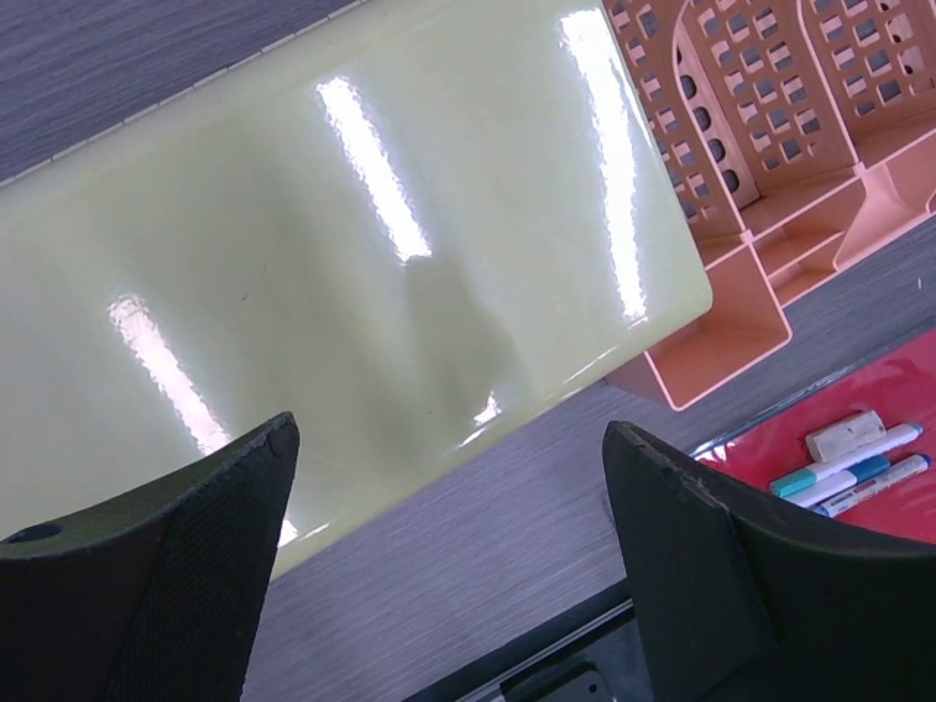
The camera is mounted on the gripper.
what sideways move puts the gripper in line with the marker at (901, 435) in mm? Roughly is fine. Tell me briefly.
Roughly 321mm to the right.
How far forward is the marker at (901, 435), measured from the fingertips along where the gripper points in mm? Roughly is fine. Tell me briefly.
About 136mm.
